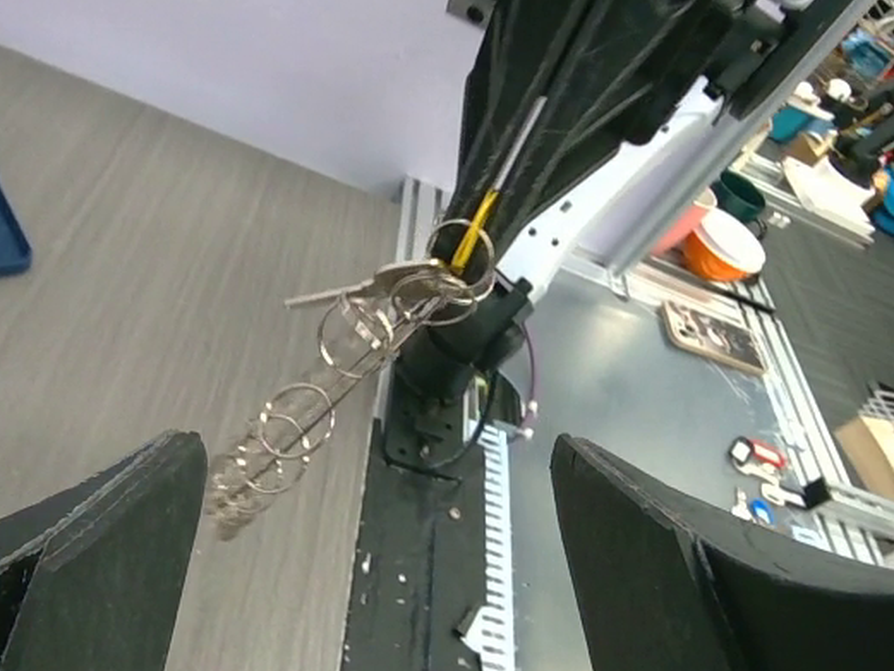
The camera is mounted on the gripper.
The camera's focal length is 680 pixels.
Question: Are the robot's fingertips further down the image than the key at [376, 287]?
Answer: Yes.

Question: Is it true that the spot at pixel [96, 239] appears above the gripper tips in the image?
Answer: Yes.

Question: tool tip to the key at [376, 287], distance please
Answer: The gap is 4.5 centimetres.

